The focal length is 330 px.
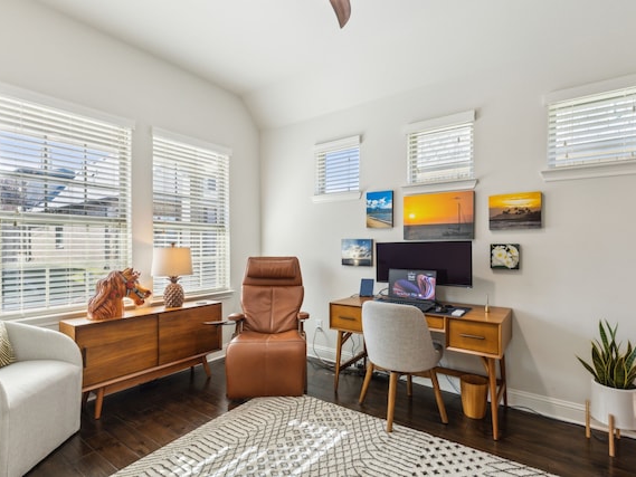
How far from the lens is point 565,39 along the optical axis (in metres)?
2.43

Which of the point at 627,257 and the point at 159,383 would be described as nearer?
the point at 627,257

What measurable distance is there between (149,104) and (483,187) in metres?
3.20

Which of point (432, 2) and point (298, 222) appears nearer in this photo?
point (432, 2)

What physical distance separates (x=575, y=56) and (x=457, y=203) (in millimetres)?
1325

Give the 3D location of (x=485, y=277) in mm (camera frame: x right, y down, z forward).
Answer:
(1419, 332, 2810)

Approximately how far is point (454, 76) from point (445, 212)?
1206 mm

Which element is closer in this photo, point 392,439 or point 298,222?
point 392,439

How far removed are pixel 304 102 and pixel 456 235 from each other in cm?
223

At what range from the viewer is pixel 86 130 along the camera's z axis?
2873 millimetres

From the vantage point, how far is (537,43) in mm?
2518

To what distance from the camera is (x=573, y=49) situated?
2.43 m

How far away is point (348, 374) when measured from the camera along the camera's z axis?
11.0ft

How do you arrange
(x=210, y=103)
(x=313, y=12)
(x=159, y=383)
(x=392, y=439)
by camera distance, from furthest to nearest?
(x=210, y=103), (x=159, y=383), (x=313, y=12), (x=392, y=439)

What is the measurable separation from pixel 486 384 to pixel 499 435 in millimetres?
323

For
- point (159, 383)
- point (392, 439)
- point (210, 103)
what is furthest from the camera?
point (210, 103)

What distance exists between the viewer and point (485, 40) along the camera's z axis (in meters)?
2.65

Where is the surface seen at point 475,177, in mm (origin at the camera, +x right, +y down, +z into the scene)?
(1364, -530, 2874)

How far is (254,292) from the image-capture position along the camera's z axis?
3.29 meters

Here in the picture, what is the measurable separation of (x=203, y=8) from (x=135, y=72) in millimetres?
1013

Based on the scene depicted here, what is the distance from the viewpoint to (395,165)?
3.31 m

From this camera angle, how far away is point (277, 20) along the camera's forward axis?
2754 millimetres

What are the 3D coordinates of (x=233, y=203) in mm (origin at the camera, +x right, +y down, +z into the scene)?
(-1033, -421, 4103)
